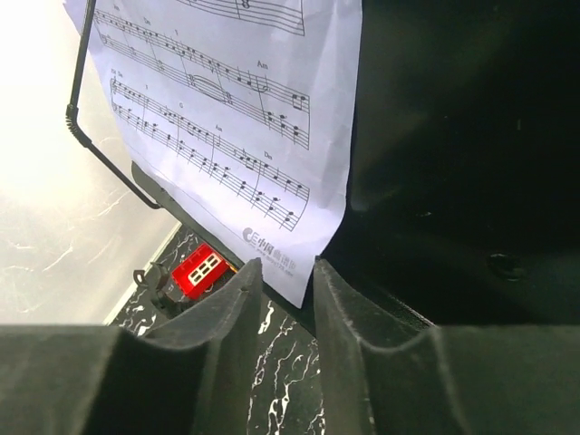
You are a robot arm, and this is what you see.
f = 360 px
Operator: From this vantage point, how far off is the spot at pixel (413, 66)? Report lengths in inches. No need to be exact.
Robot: 3 in from the camera.
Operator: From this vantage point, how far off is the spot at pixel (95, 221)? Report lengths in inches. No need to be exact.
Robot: 26 in from the camera.
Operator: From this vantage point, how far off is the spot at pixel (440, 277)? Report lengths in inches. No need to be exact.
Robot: 5 in from the camera.
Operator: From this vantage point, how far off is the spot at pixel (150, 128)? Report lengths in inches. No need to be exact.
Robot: 8 in from the camera.
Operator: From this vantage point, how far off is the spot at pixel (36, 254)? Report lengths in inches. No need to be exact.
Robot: 23 in from the camera.
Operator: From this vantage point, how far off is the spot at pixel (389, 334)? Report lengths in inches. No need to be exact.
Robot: 3 in from the camera.
